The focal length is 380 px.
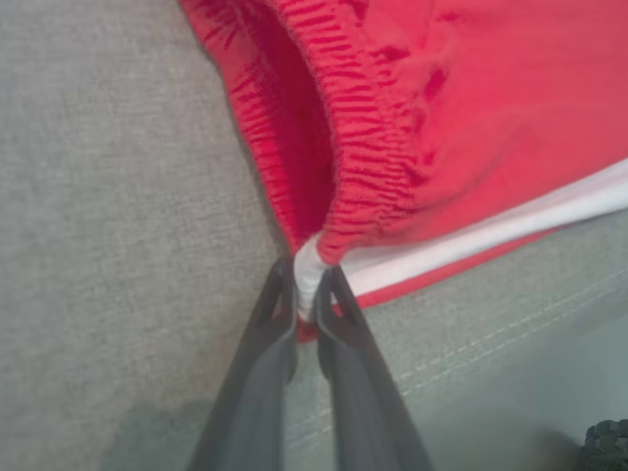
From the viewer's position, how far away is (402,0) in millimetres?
150

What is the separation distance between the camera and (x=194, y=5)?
126 mm

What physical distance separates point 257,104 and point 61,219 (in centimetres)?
6.8

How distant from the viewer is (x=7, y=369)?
0.095 metres

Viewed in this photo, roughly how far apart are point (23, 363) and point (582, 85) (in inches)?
9.67

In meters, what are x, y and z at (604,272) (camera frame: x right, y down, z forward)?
(0.140, 0.018, 0.181)

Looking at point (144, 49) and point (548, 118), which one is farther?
point (548, 118)

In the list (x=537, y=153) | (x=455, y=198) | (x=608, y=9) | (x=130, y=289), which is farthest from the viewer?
(x=608, y=9)

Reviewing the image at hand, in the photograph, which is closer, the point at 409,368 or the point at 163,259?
the point at 163,259

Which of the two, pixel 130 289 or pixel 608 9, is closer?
pixel 130 289

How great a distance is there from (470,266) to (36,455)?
15.1 centimetres

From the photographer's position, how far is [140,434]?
0.105 meters

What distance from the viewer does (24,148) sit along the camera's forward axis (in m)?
0.106

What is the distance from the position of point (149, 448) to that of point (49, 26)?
0.132 meters

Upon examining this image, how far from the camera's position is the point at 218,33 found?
127 mm

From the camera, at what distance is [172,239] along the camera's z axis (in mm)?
115

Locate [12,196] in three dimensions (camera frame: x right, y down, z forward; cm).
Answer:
(-8.2, -1.1, 10.2)

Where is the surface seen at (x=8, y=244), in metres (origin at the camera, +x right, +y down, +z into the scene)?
(-0.081, 0.002, 0.099)

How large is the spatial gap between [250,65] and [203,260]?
66 millimetres

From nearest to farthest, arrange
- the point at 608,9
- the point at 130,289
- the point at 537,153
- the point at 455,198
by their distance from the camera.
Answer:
the point at 130,289, the point at 455,198, the point at 537,153, the point at 608,9

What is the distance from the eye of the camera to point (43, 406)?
0.097 m

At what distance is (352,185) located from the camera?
10.4cm

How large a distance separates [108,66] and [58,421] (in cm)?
10.5
